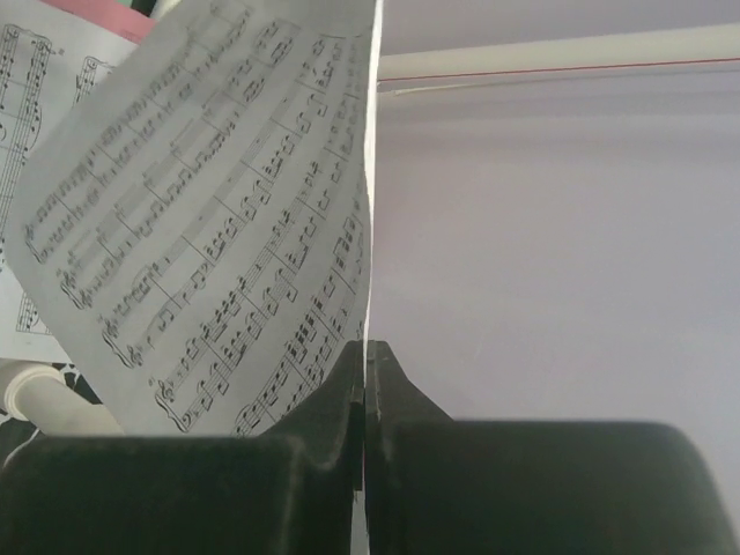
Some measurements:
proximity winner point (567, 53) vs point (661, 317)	Point (661, 317)
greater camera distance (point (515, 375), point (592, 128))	Point (592, 128)
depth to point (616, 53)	394 millimeters
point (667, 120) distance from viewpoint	405 millimeters
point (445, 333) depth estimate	400 millimeters
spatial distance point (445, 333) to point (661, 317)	152 millimeters
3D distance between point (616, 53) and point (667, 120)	69 millimeters
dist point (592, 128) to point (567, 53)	68 millimeters
